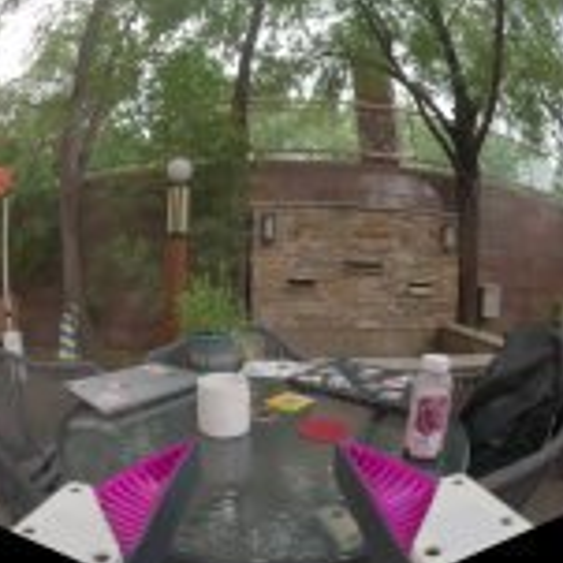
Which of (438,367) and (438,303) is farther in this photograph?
(438,303)

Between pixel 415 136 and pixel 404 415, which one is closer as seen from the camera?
pixel 404 415

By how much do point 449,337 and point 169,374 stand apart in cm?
356.9

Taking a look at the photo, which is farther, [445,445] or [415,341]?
[415,341]

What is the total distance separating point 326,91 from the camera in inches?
135.67

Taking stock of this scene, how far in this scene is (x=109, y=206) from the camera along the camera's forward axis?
3083 millimetres

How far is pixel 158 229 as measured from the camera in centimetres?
312.6

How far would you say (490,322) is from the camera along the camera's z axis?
3.723 m

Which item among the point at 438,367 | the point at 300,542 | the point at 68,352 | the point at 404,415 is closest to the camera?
the point at 300,542

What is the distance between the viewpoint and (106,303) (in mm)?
3168

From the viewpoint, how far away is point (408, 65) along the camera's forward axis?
3.261 m

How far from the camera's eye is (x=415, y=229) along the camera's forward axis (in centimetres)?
362.8

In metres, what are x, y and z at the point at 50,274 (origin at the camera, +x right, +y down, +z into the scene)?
(-2.731, -0.164, 3.157)

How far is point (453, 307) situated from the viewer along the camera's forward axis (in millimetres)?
3706

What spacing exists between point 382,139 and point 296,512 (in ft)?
13.156

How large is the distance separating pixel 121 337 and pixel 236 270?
146.9 cm

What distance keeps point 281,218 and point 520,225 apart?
341.6cm

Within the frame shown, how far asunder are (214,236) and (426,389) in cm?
293.2

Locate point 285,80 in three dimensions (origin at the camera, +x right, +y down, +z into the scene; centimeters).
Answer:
(6.6, -245.4, 339.1)

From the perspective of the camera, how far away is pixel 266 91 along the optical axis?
3401mm

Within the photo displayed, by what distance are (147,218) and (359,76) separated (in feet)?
10.195

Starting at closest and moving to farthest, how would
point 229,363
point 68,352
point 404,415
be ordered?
point 404,415
point 229,363
point 68,352

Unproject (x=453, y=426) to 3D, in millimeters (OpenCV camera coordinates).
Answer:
(330, 266, 510)
